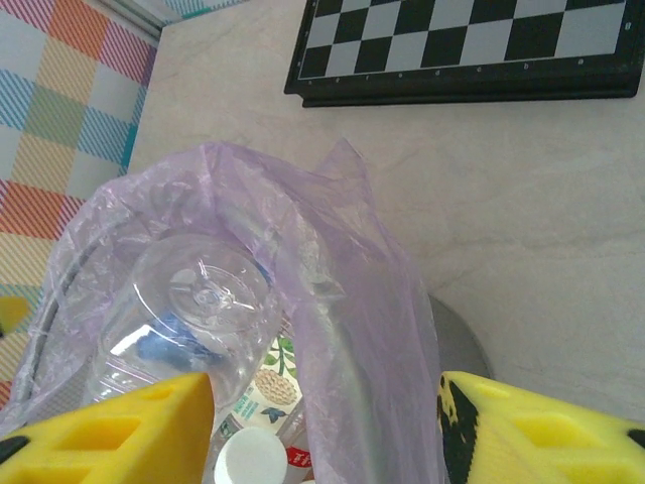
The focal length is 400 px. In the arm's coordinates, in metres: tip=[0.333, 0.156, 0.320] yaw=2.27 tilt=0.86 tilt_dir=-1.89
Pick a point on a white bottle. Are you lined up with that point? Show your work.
White bottle: at (252, 458)
Spot straight below the gripper: (508, 353)
Gap right in the picture: about -0.081 m
Gap up in the picture: about -0.040 m
Picture right, in the arm's axes = (cos(yaw), sin(yaw)) = (cos(2.27), sin(2.27)) = (-0.644, 0.765)
Picture up, in the arm's axes = (-sin(yaw), cos(yaw)) = (-0.765, -0.644)
Move = gap right * picture right + gap up * picture up = -0.081 * (-0.644, 0.765) + (-0.040) * (-0.765, -0.644) = (0.083, -0.036) m
Target = tip + move = (0.333, 0.156) + (0.083, -0.036) = (0.416, 0.120) m
Distance to move = sqrt(0.083^2 + (-0.036)^2) = 0.090 m
Lined up (within 0.02 m)? 0.090 >= 0.02, so no
